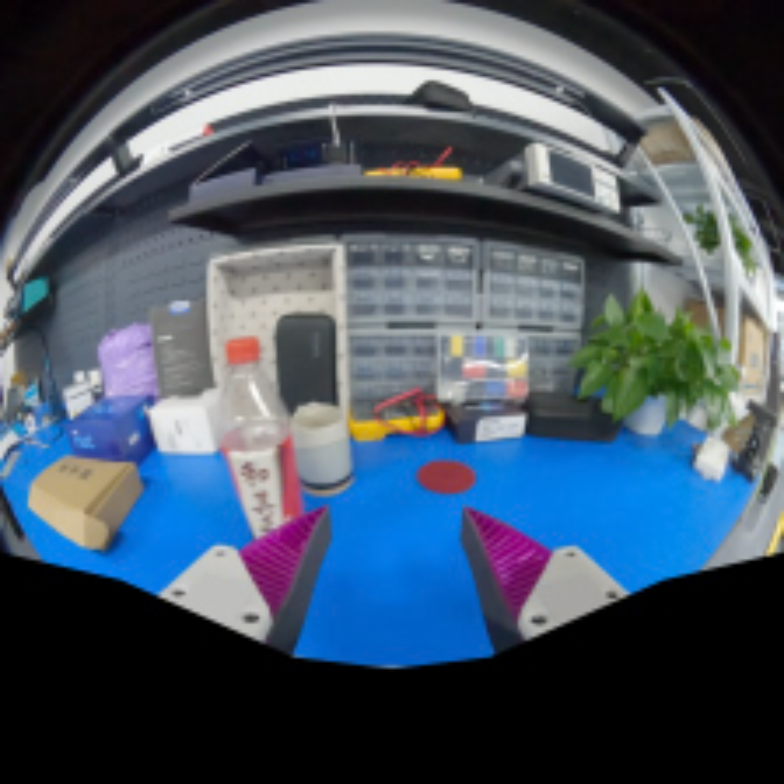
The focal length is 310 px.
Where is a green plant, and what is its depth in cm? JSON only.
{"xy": [652, 362], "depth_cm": 39.8}
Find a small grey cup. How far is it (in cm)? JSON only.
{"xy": [323, 446], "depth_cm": 37.5}
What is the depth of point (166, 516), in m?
0.308
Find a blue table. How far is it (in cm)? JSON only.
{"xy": [404, 544], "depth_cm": 31.2}
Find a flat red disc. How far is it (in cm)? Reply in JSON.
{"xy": [446, 477], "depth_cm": 43.6}
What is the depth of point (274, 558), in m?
0.095
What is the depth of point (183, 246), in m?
0.630
